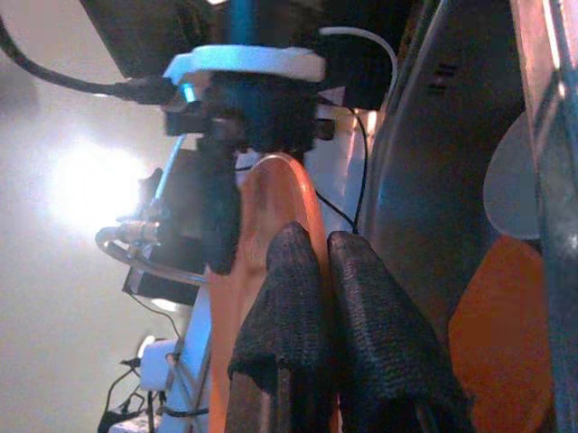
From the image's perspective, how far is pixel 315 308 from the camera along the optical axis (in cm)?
6.6

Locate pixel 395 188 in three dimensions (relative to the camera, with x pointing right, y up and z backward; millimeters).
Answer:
(146, 44, -520)

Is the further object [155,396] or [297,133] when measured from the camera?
[155,396]

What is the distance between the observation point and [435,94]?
422 mm

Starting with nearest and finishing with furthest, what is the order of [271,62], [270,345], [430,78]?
[270,345]
[271,62]
[430,78]

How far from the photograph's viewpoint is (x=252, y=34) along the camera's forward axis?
16.9 cm

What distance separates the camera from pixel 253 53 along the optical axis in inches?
6.57

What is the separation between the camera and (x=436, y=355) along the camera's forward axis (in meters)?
0.060

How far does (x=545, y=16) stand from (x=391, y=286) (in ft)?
0.456

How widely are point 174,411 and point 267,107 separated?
0.490 meters

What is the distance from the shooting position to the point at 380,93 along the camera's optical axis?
21.02 inches

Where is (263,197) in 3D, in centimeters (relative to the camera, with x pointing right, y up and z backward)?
(-1.5, 1.1, -18.5)

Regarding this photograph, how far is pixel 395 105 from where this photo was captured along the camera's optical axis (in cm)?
46.8

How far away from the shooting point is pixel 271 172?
0.168 m

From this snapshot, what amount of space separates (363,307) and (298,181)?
0.188ft

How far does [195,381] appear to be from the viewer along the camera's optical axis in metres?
0.533

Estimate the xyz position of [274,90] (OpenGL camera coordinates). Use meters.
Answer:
(-0.009, 0.063, -0.177)

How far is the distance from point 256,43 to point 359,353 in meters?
0.155

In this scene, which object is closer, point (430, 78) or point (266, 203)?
point (266, 203)

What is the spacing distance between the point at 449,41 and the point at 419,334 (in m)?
0.379

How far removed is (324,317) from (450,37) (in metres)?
0.377

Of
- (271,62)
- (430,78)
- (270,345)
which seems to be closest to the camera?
(270,345)
